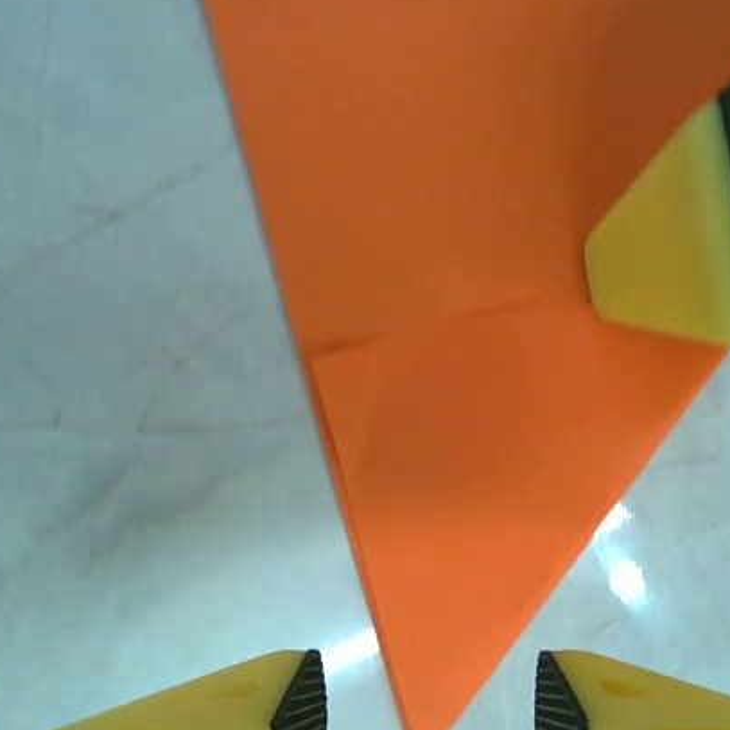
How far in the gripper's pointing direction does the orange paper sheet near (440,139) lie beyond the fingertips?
Approx. 8.6 centimetres
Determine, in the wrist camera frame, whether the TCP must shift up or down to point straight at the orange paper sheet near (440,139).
Up
